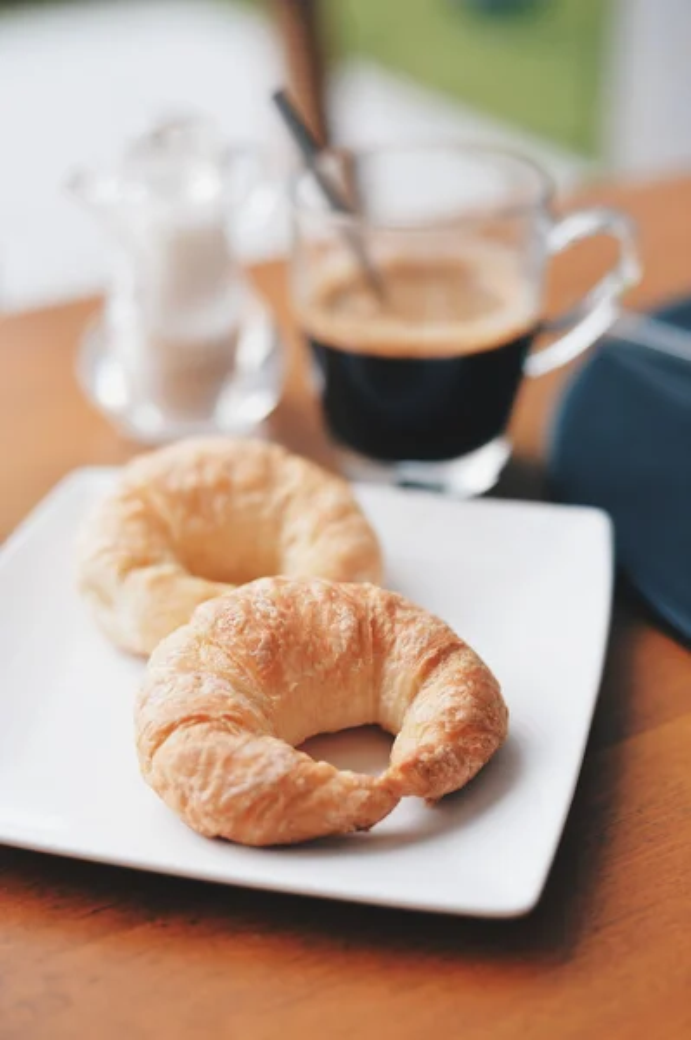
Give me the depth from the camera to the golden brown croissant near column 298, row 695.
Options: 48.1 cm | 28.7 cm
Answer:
48.1 cm
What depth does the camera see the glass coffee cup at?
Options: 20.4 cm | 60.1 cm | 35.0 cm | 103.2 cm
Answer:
60.1 cm
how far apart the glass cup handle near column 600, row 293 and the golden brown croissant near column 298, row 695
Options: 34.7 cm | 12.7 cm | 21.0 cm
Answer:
21.0 cm
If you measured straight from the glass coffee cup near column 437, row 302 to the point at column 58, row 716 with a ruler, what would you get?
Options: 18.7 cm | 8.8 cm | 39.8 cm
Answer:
18.7 cm
